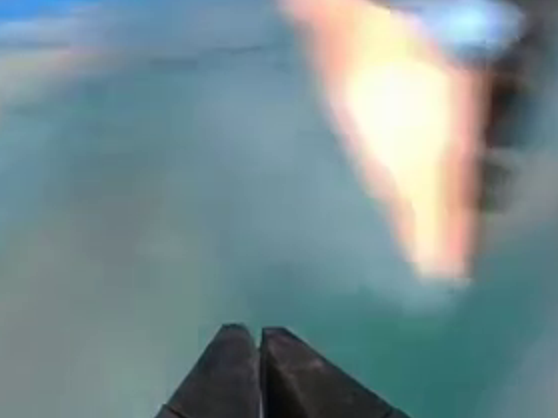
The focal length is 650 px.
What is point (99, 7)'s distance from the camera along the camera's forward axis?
0.796ft

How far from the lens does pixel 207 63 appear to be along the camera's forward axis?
0.28 metres

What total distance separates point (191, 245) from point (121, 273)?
0.113ft

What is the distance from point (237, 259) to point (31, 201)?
0.09 meters

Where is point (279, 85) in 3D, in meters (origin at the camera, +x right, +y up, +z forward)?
(-0.001, 0.058, 0.309)

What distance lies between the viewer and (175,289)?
23.4 centimetres

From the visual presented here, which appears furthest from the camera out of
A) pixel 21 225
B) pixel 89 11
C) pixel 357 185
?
pixel 357 185

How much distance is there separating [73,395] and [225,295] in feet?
0.25

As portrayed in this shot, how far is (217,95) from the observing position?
0.28 meters

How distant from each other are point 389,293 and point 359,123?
0.295ft

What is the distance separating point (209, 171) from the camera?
26.2 cm

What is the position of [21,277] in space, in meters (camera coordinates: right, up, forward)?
(-0.080, -0.021, 0.192)

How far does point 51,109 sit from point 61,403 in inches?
3.85

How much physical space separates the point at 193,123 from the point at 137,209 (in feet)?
0.16

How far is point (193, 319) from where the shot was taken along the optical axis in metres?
0.24

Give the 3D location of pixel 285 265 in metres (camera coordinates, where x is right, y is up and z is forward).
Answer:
(0.002, -0.024, 0.280)

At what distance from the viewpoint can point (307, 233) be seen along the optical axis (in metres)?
0.30

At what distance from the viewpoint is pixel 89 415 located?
197 millimetres

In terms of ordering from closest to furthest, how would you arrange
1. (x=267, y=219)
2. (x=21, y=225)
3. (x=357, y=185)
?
1. (x=21, y=225)
2. (x=267, y=219)
3. (x=357, y=185)

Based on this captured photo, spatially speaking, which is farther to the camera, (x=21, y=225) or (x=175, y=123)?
(x=175, y=123)

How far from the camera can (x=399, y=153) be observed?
14.63 inches

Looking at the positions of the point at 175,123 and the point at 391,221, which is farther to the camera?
the point at 391,221

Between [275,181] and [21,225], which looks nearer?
[21,225]
